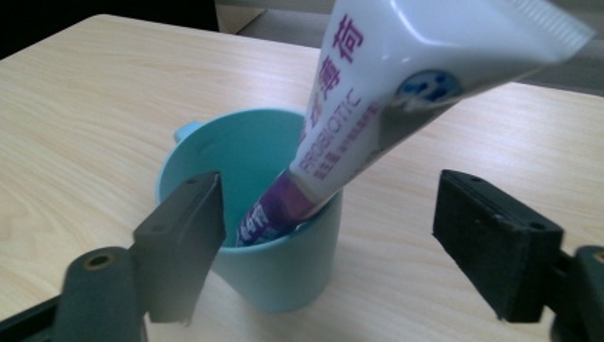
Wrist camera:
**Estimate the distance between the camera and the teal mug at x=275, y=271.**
Approximately 118 mm

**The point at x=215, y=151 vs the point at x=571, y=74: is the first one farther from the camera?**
No

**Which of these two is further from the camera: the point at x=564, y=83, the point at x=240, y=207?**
The point at x=564, y=83

